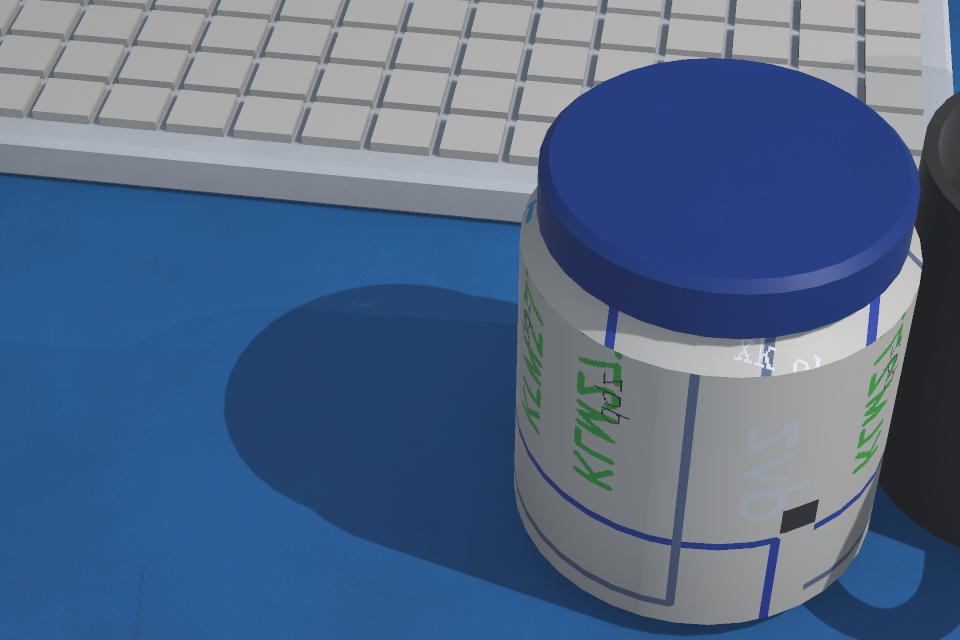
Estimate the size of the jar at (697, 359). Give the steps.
Actual size ~ 12.0 cm
Opposite edges: (644, 615), (760, 62)
Apparent size = sqrt((760 - 644)**2 + (615 - 62)**2) = 565 px
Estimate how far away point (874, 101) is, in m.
0.532
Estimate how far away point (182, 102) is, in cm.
53.0
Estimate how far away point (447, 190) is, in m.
0.512
